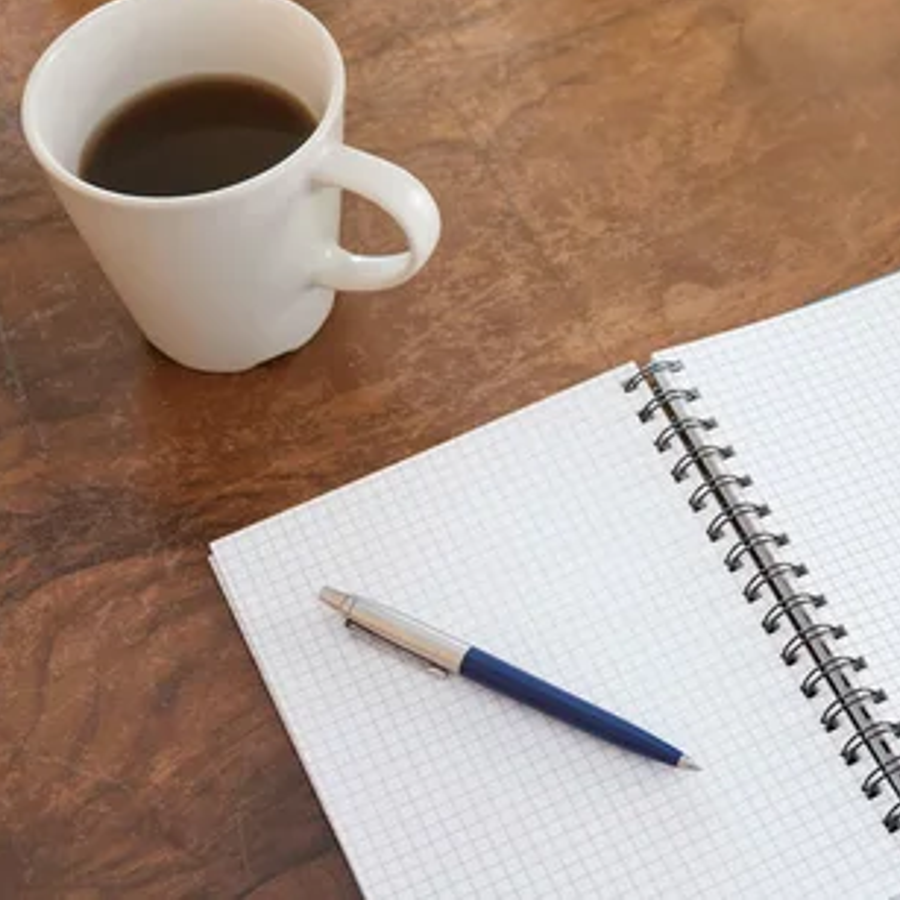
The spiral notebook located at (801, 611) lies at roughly 0.92 metres from the camera.
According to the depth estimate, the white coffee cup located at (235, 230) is 0.91 metres from the camera.
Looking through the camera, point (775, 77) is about 1.07 metres away.
